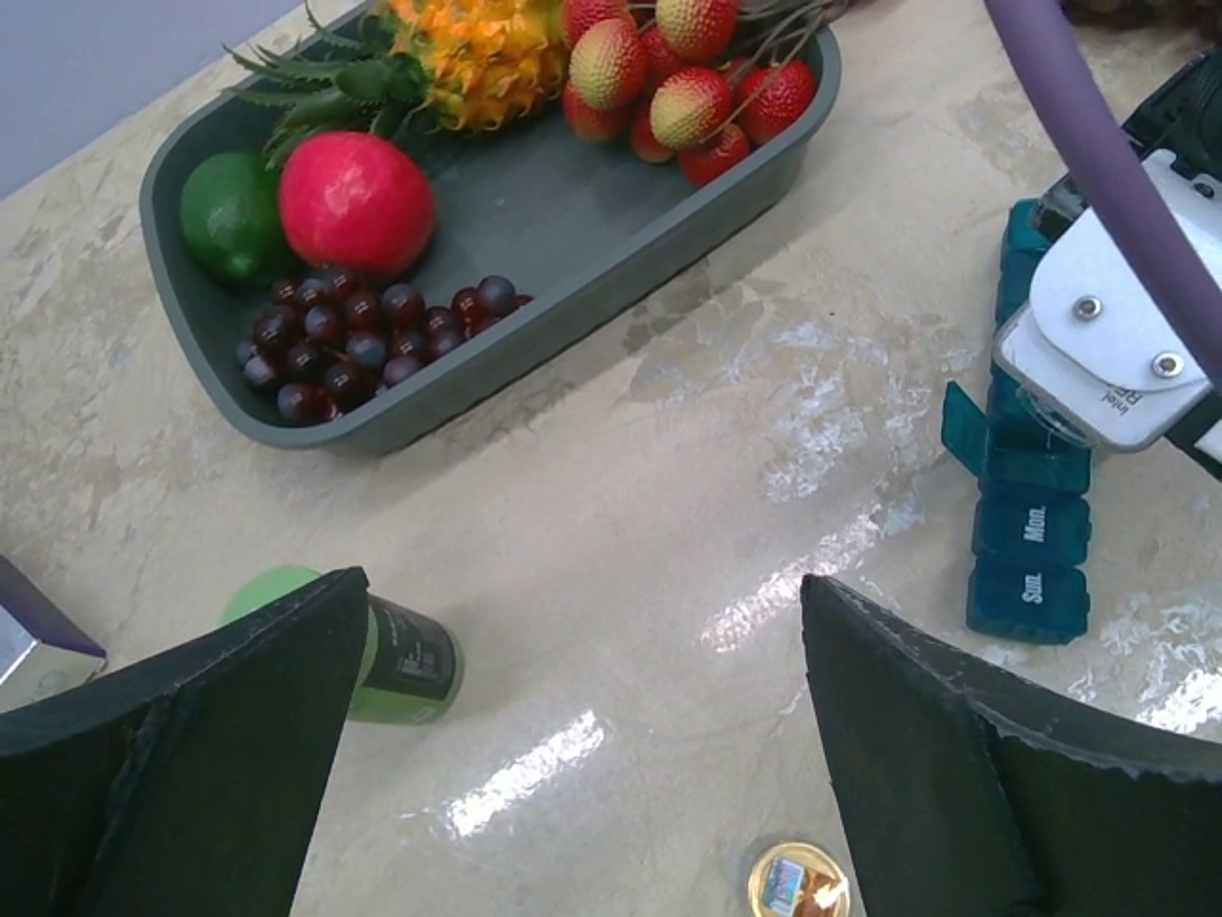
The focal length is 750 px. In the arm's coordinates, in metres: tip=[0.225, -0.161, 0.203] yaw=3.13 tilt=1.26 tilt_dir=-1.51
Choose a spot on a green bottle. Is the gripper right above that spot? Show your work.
Green bottle: at (409, 679)
Spot straight below the gripper: (699, 694)
Gap right in the image ≈ -0.108 m
Gap up in the image ≈ 0.003 m
Image right, in the arm's axes = (cos(yaw), sin(yaw)) = (cos(3.13), sin(3.13)) = (-1.000, 0.012)
Image up, in the arm's axes = (-sin(yaw), cos(yaw)) = (-0.012, -1.000)
Move = gap right × image right + gap up × image up = -0.108 × (-1.000, 0.012) + 0.003 × (-0.012, -1.000) = (0.108, -0.004) m
New position = tip + move = (0.225, -0.161) + (0.108, -0.004) = (0.333, -0.165) m
Distance to move = √(0.108² + (-0.004)²) = 0.108 m
Lined up (within 0.02 m)? 0.108 ≥ 0.02, so no
